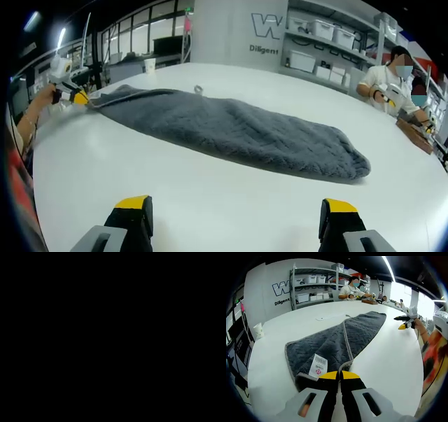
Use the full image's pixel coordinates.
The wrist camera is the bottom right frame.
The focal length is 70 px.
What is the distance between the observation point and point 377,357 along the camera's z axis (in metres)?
0.189

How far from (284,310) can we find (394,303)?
4.484 meters

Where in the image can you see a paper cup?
(259,330)

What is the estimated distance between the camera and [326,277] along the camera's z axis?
219.8cm

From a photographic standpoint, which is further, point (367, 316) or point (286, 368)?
point (367, 316)

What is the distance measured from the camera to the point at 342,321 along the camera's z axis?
400 mm

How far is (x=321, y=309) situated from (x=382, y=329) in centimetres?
56.9

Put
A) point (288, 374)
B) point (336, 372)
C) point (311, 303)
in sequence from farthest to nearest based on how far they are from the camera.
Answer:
point (311, 303)
point (288, 374)
point (336, 372)

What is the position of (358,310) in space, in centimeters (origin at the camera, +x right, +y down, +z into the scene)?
(18.6, -26.1, 63.1)

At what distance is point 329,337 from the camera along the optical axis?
24.1 cm

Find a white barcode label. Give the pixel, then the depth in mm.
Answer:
(319, 365), 145 mm

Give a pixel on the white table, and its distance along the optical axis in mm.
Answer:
(389, 360), 175 mm

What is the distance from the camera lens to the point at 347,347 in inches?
8.37

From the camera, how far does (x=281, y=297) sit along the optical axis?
1.536 meters

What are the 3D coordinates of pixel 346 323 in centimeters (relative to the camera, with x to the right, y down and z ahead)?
(4.1, -7.5, 34.5)

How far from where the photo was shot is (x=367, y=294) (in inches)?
59.95

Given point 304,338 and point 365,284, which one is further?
point 365,284

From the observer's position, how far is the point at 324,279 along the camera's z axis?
173.0cm

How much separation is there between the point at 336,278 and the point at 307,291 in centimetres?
112.8

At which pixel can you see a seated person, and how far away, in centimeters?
(351, 290), 144.0 centimeters

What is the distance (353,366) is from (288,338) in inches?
11.15

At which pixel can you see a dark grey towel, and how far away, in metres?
[337,339], 0.235 metres
